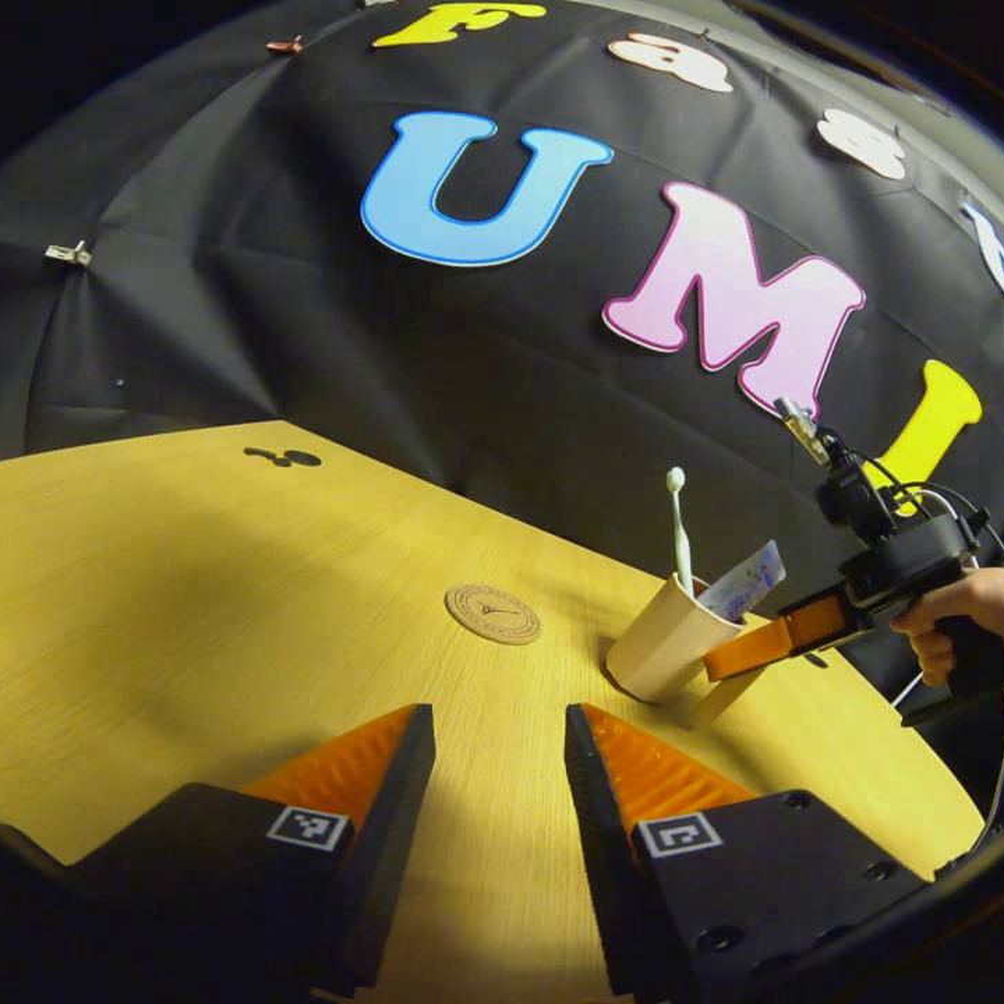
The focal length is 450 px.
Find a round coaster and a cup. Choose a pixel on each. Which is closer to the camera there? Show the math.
Round coaster: pixel (494, 615), depth ≈ 40.0 cm
Cup: pixel (674, 632), depth ≈ 32.5 cm
Comparison: 32.5 < 40.0
Answer: cup
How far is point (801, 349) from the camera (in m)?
0.50
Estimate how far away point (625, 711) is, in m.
0.33
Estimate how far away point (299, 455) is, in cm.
56.7
